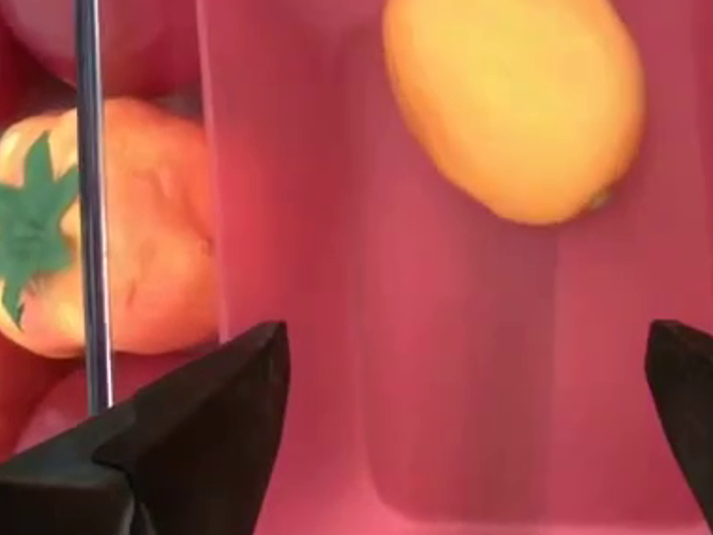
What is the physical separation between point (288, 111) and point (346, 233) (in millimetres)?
45

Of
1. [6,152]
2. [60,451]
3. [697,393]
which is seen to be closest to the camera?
[60,451]

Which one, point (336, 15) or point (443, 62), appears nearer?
point (443, 62)

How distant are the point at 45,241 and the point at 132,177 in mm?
27

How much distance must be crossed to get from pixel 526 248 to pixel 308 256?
0.065m

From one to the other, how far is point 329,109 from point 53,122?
7.5 cm

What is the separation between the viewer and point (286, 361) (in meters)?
0.106

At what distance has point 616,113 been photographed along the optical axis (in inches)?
5.17

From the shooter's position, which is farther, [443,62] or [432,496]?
[432,496]

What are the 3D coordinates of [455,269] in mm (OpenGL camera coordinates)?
(31, 0, -187)

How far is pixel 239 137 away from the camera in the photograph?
5.83 inches

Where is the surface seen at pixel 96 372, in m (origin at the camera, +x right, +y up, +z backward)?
(-0.043, -0.018, -0.107)

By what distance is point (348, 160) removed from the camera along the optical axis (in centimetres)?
19.4

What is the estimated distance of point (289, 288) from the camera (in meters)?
0.167

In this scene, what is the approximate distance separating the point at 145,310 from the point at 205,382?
8.2cm

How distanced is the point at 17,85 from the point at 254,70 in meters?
0.088

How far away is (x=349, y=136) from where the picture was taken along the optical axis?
19.4cm

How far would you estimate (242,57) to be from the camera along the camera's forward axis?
0.488 feet

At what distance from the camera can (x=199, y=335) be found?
0.167m

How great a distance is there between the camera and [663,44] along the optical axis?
16.3 cm

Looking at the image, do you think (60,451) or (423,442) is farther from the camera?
(423,442)

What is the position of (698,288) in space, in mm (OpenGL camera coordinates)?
(96, -6, -163)

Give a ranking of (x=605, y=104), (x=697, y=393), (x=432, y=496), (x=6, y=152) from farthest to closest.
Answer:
(x=432, y=496), (x=6, y=152), (x=605, y=104), (x=697, y=393)
